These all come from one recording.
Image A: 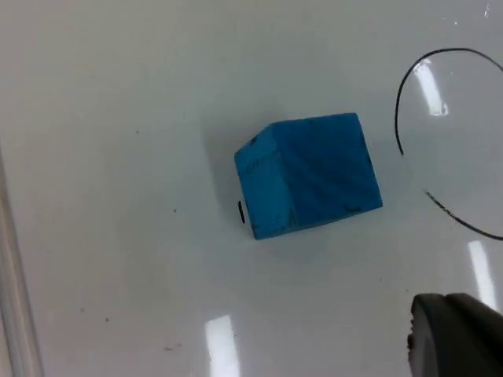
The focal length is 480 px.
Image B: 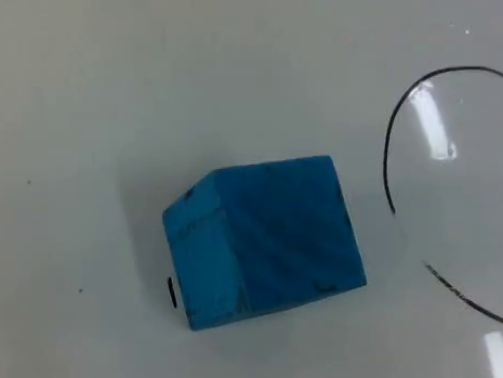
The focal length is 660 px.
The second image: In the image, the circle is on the right.
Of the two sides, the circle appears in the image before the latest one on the right.
